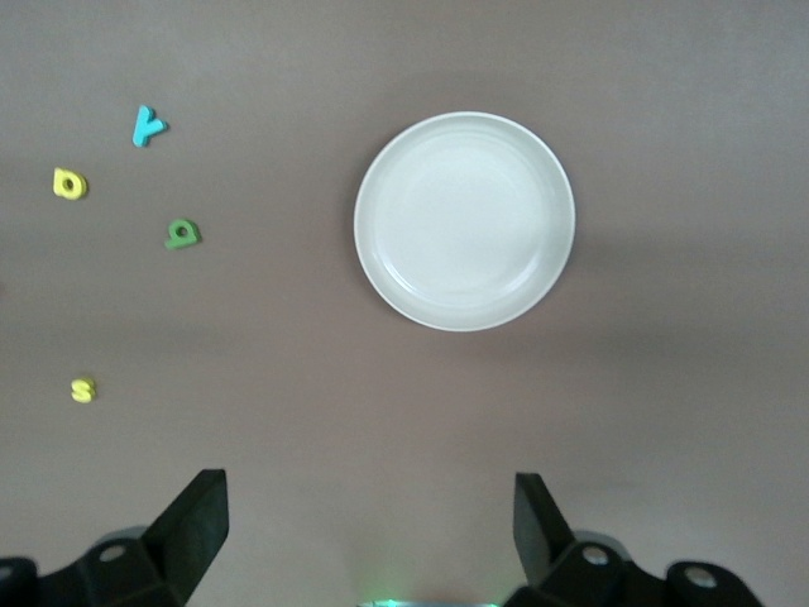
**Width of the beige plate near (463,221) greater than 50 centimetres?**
no

